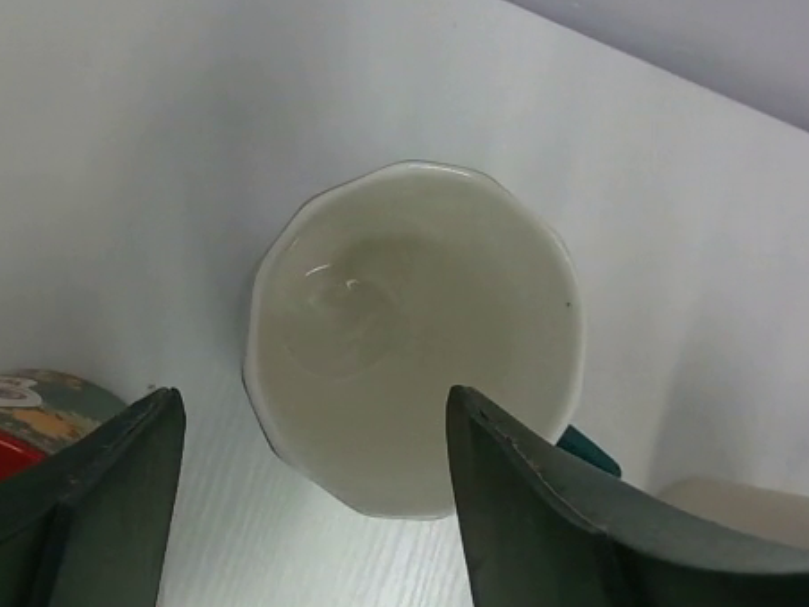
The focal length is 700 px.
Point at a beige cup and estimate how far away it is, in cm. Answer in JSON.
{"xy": [357, 332], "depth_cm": 26.4}
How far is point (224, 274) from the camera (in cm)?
26.5
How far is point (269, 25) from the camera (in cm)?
26.5
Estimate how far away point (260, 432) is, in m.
0.270
